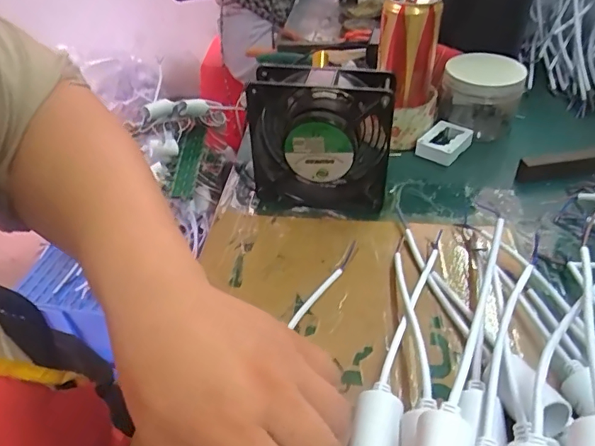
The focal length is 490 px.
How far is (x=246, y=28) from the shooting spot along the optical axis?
4.110 feet

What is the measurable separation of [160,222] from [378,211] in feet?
0.712

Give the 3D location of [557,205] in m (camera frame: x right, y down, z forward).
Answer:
(0.228, -0.015, 0.427)

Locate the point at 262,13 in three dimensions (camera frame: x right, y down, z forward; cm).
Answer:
(-8.9, -53.4, 123.7)

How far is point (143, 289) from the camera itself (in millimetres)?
254

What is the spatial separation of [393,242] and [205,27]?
1.618 metres

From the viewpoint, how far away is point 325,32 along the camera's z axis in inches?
32.59

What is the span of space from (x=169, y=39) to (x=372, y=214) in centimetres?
171.0

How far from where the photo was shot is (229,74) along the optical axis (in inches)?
52.97

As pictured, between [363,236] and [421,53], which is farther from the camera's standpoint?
[421,53]

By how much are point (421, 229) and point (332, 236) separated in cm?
7.9

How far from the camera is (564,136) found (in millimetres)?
534

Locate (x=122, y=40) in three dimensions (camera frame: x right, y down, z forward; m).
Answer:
(-0.721, -0.753, 2.009)

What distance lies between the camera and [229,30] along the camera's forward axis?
4.262ft

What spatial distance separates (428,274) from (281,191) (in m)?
0.162

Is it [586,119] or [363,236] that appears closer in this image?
[363,236]

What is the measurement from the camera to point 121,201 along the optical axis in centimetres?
29.7

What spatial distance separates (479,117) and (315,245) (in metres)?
0.288

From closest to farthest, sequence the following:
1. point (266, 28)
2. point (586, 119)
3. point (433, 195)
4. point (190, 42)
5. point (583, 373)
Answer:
point (583, 373) → point (433, 195) → point (586, 119) → point (266, 28) → point (190, 42)

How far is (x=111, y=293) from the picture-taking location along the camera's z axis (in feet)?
0.853

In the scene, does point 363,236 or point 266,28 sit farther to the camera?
point 266,28

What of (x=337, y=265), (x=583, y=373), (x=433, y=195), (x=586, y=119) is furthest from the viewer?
(x=586, y=119)

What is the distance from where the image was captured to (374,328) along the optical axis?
0.341m
